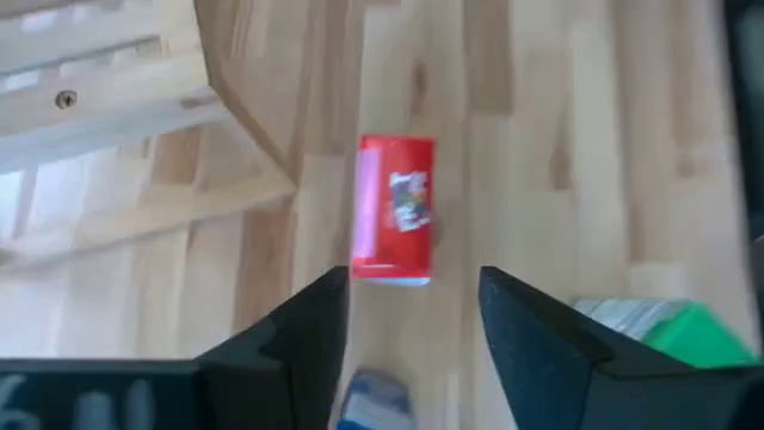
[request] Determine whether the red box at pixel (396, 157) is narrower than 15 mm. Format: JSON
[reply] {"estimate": false}
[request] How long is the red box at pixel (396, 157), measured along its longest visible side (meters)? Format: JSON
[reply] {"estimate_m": 0.073}
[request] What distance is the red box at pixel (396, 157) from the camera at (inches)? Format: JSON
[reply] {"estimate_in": 7.6}
